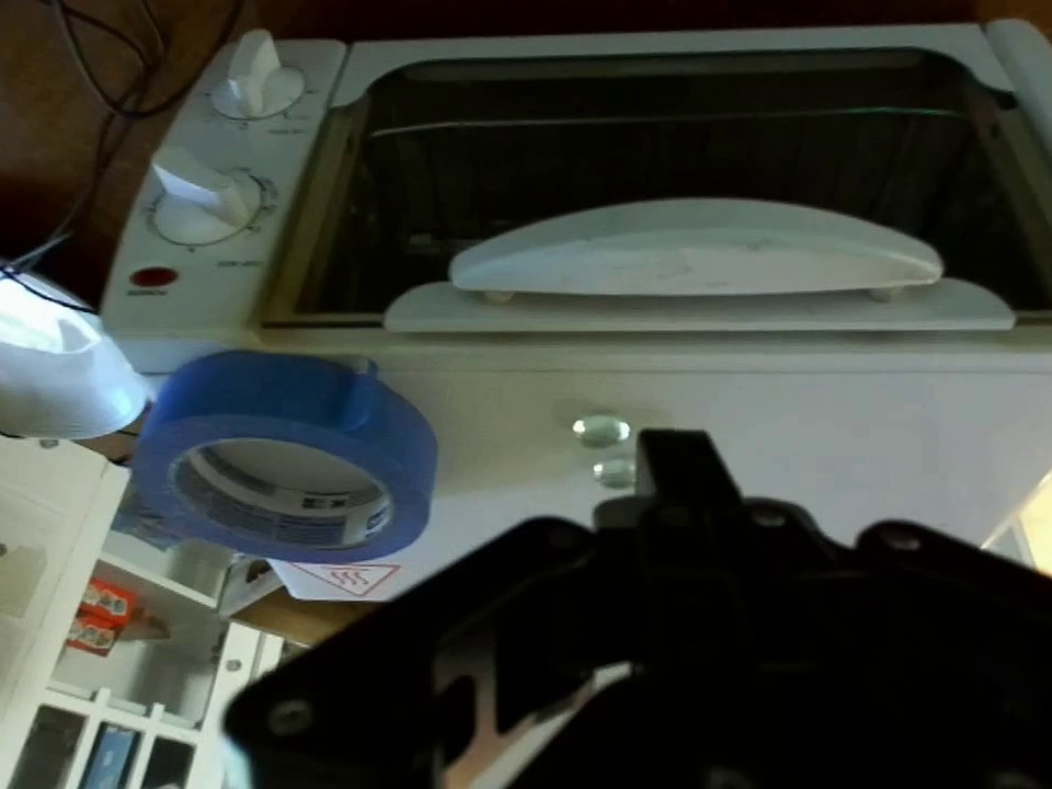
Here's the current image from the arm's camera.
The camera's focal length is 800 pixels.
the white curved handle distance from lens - 0.23 m
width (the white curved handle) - 0.03 m
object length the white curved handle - 0.14 m
